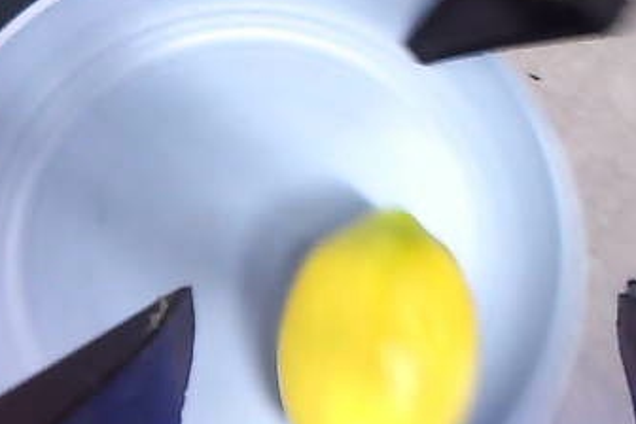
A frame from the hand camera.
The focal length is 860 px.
gripper advance to level with the lemon (millimetres) = 112
the plate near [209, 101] forward separation from the gripper tips along the tool axis (millimetres) = 215
the lemon offset left or right of the fingertips (millimetres; positive means left) = 11
the plate offset left or right of the fingertips (millimetres; count left as positive) = 80
